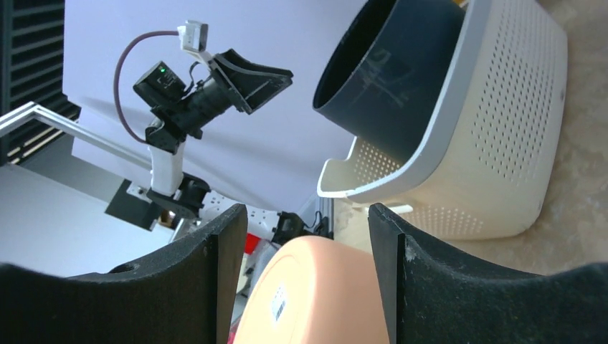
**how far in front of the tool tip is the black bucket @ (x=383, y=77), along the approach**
9.0 inches.

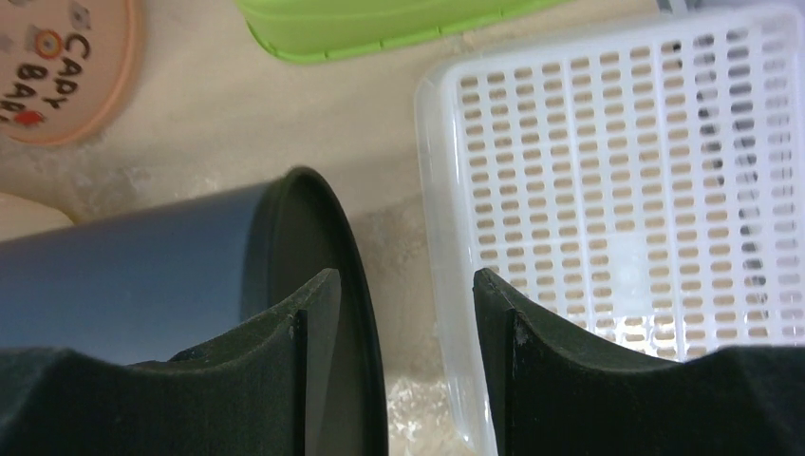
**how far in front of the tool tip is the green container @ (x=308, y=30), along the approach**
10.0 inches.

